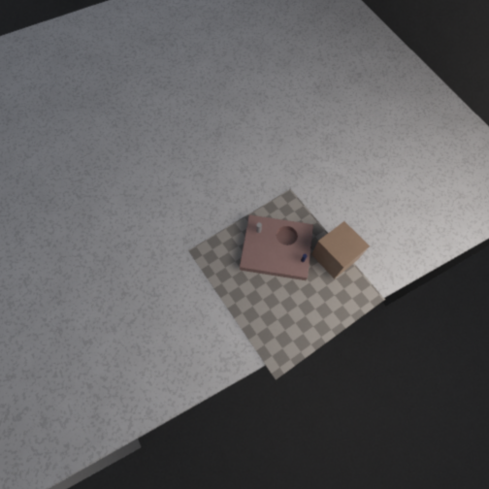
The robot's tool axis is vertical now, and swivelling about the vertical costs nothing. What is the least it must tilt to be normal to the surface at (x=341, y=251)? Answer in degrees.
0
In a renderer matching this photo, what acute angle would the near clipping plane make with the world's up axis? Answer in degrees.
66
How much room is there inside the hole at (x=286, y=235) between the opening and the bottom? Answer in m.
0.013
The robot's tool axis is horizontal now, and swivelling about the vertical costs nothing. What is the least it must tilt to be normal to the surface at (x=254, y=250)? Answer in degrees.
90
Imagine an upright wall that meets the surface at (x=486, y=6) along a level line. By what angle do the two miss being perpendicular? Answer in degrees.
90
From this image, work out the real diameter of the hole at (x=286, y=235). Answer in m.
0.037
